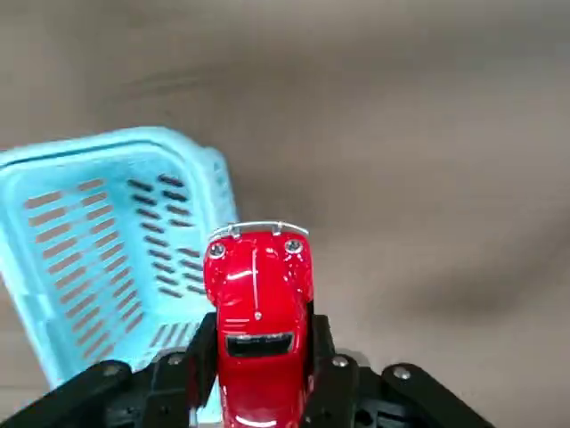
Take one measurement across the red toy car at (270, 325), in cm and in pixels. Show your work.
Physical size ~ 3.4 cm
Edges: (217, 325), (307, 325)
Size in the image = 307 - 217 = 90 px
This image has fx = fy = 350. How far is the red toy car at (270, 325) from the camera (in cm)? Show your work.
Distance = focal length * physical size / size in the image = 350 * 3.4 / 90 = 13.2 cm
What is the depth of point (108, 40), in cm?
43.8
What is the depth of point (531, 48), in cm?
40.0
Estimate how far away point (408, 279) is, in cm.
50.2
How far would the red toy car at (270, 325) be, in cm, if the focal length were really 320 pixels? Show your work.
Distance = focal length * physical size / size in the image = 320 * 3.4 / 90 = 12.1 cm
